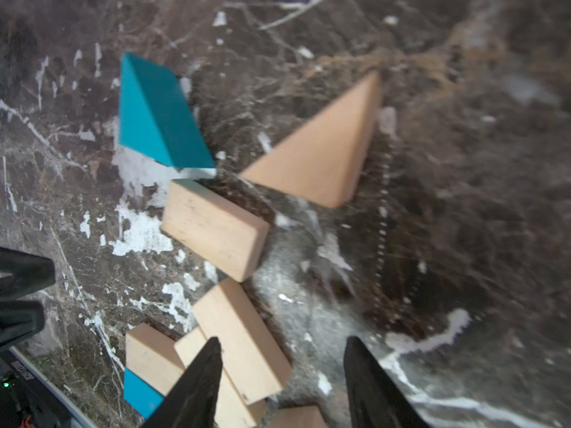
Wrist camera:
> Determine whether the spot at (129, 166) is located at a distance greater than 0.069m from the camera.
Yes
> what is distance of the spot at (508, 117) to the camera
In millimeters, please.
Around 82mm
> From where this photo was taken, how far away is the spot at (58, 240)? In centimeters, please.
Around 22.2cm
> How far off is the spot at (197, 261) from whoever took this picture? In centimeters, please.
Around 15.1cm
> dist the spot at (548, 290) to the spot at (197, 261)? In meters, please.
Around 0.161m
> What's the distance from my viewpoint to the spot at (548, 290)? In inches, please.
Around 3.3in
